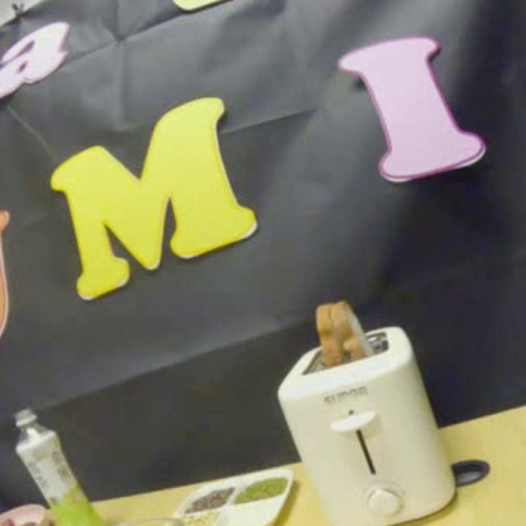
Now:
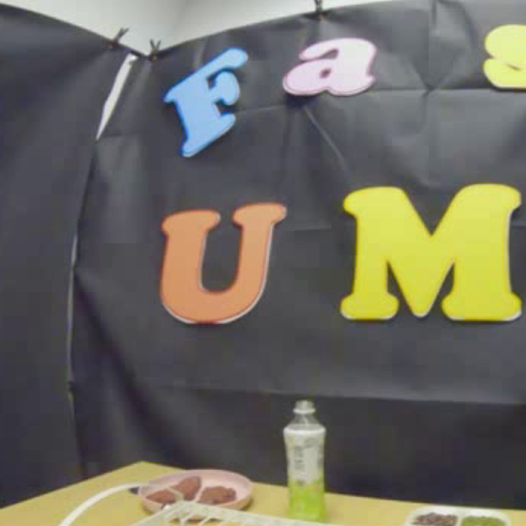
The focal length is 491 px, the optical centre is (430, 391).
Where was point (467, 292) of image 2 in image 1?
[192, 223]
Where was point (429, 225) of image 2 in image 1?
[134, 169]
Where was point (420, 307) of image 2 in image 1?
[150, 259]
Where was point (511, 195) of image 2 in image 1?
[212, 104]
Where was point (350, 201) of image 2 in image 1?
[56, 177]
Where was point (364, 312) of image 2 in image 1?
[99, 286]
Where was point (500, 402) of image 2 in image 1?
[264, 332]
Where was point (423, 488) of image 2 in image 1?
[227, 462]
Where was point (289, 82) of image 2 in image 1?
out of view
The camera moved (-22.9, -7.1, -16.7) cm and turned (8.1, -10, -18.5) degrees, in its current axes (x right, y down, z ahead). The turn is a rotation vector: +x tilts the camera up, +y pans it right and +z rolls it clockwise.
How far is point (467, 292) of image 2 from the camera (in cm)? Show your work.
In image 1: (192, 223)
Lens distortion: too large to triangulate
Depth ≈ 91.4 cm
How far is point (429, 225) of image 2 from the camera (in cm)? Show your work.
In image 1: (134, 169)
Lens distortion: too large to triangulate
Depth ≈ 91.1 cm
